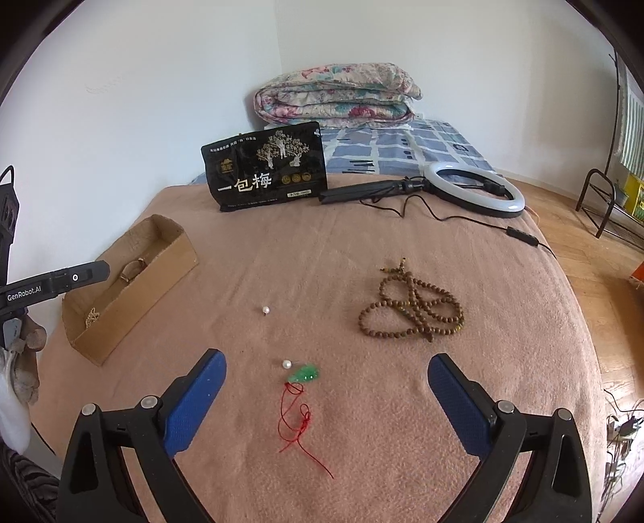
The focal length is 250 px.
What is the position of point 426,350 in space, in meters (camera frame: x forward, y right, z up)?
(0.233, 0.105, -0.073)

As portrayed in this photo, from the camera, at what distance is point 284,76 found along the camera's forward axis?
81.6cm

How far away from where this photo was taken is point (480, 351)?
0.722 ft

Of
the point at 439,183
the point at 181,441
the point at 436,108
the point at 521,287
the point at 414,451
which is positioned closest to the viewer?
the point at 181,441

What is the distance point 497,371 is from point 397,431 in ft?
0.407

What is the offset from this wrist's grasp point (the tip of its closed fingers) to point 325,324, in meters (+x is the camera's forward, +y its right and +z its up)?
(0.140, 0.000, -0.013)

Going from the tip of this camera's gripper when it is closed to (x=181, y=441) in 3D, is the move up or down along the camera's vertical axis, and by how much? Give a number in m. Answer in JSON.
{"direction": "down", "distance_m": 0.018}

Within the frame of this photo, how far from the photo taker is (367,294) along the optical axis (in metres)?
0.292

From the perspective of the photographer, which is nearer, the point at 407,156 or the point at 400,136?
the point at 407,156

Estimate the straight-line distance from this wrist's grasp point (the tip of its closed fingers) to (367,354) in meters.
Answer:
0.123

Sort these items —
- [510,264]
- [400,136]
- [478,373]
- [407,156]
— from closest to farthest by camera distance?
[478,373] → [510,264] → [407,156] → [400,136]

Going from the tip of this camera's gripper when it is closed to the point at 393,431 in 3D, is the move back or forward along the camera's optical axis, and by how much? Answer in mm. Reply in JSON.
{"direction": "forward", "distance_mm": 54}

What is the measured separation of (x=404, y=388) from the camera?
0.687ft

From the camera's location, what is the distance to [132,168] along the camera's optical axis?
0.481m

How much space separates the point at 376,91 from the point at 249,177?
78.9 centimetres

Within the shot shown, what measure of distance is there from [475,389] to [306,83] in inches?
45.57

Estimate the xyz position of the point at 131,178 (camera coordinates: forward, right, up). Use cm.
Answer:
(48.6, -53.5, 28.1)

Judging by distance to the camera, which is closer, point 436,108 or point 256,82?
point 256,82

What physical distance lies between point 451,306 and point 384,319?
8.4 centimetres

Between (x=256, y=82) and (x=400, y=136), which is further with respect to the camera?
(x=256, y=82)

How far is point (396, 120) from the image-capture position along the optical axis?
900 mm

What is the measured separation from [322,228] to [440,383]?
334mm

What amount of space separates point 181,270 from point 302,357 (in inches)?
9.49

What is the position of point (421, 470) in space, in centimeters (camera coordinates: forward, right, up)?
(15.2, 8.3, -16.3)

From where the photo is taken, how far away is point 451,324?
0.248 m

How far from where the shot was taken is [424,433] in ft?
0.578

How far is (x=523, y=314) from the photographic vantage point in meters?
0.239
